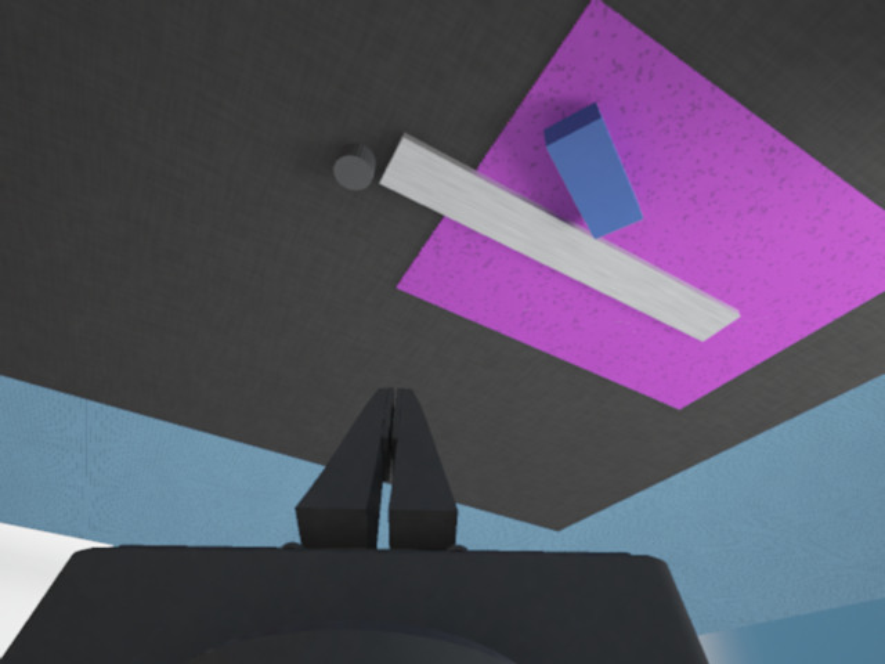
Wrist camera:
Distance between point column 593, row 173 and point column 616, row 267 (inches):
3 in
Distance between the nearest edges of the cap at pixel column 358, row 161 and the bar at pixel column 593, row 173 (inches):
4 in
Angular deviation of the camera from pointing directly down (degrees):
48 degrees
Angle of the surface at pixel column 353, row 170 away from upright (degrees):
90 degrees
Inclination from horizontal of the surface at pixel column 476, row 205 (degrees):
0 degrees
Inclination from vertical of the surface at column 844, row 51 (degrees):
90 degrees
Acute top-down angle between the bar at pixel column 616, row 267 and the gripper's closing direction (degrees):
26 degrees
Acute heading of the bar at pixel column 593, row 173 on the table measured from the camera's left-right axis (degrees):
57 degrees
